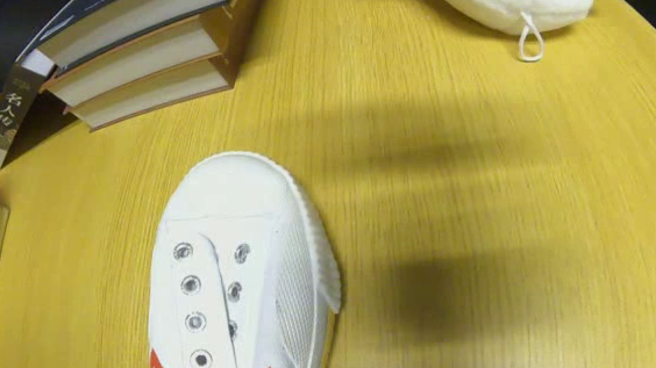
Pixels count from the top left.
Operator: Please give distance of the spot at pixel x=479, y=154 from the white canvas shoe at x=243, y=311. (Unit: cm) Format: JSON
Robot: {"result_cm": 15.4}
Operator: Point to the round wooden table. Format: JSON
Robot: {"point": [541, 206]}
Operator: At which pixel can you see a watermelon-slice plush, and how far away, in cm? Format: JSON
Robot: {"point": null, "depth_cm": null}
